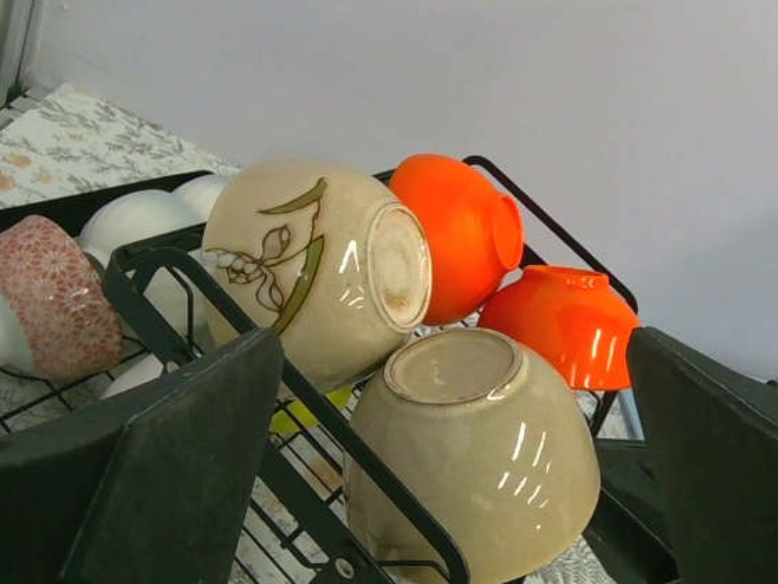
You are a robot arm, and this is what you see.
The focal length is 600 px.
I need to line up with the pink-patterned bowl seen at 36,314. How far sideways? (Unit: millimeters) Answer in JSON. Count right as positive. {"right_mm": -256}
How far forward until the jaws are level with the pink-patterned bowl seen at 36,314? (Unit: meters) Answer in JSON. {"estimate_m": 0.12}
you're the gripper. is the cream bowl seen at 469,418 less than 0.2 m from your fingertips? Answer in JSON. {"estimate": true}
